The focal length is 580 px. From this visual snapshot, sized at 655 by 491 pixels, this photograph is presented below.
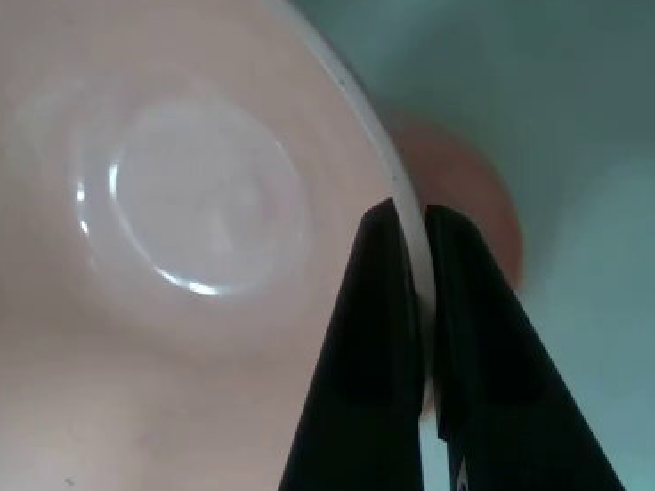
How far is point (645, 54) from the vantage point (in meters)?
0.272

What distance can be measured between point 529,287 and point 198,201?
0.443ft

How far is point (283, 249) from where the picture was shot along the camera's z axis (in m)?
0.159

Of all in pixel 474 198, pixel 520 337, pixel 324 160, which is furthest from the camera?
pixel 474 198

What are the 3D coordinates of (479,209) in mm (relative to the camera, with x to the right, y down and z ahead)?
(65, -16, 244)

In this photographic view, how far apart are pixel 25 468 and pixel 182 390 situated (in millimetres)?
42

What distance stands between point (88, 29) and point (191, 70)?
2.6 centimetres

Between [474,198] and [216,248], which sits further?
[474,198]

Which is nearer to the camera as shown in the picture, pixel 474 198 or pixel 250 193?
pixel 250 193

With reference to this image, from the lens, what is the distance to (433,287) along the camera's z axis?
0.324 feet

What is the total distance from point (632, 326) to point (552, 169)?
0.080m

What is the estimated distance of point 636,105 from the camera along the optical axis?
259 millimetres

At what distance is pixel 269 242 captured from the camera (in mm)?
161

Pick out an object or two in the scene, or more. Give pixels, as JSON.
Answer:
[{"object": "red dish", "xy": [474, 203]}]

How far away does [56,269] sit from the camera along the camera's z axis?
0.577 feet

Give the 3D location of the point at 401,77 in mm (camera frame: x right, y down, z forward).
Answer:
(40, -91, 309)

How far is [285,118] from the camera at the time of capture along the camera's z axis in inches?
5.57

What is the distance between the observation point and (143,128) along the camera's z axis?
16.3 centimetres
